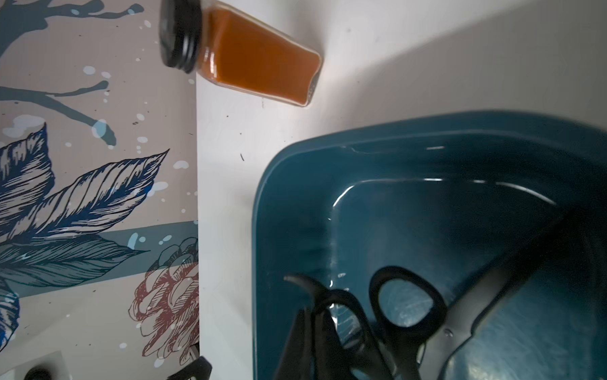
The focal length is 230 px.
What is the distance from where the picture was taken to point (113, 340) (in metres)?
0.430

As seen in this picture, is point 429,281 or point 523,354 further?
point 429,281

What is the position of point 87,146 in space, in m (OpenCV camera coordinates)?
(-0.349, -0.066, 0.377)

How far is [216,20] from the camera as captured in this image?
127 mm

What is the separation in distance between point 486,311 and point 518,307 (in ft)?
0.039

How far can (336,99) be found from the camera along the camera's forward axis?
17.0 centimetres

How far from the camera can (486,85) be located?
10.4 centimetres

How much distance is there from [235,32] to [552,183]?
6.54 inches

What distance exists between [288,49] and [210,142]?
24.8 cm

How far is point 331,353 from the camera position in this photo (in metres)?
0.068

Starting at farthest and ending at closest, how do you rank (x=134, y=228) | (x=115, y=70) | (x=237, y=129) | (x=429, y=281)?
(x=134, y=228) → (x=115, y=70) → (x=237, y=129) → (x=429, y=281)

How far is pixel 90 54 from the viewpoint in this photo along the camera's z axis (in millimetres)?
364

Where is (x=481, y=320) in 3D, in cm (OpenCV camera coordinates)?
(8.1, 5.5, 10.1)

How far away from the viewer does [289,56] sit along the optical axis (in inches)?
6.17

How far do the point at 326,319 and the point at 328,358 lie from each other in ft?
0.054

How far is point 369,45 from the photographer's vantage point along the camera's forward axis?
14.8 cm

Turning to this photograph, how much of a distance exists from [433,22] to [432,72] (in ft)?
0.080

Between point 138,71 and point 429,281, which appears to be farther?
point 138,71

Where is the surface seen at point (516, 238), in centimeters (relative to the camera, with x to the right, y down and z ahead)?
(9.2, 1.9, 9.5)

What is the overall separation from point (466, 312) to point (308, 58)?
17.1cm

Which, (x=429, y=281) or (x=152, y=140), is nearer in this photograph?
(x=429, y=281)

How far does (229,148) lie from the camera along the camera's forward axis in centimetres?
30.9

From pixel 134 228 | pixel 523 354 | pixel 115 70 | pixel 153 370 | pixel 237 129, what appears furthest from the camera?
pixel 153 370
